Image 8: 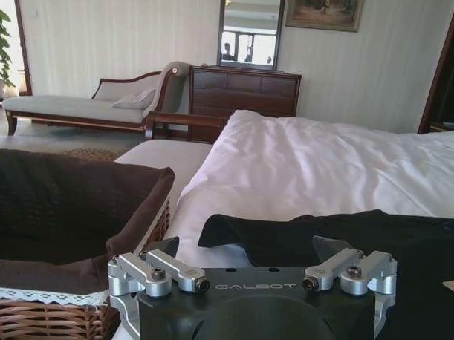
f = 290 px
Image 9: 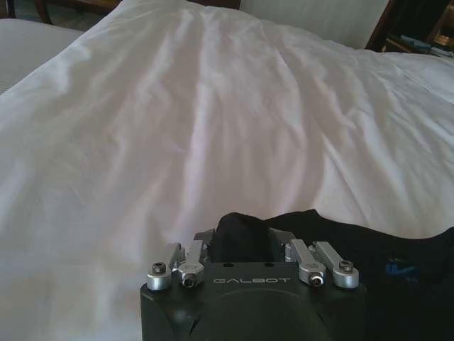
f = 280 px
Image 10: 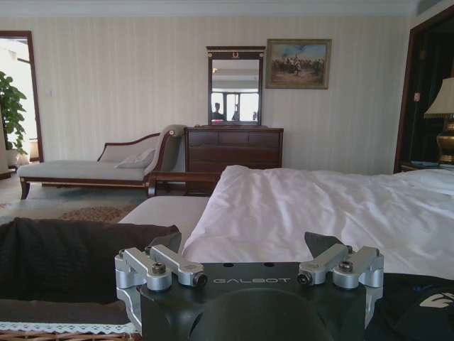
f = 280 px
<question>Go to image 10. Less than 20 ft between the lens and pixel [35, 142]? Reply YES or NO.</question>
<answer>YES.</answer>
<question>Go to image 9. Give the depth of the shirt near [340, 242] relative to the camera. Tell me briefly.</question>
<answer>Around 1.0 ft.</answer>
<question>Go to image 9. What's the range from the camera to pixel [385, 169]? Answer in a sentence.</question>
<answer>It's about 1.4 ft away.</answer>
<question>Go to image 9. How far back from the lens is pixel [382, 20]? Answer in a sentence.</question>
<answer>Its depth is about 9.0 ft.</answer>
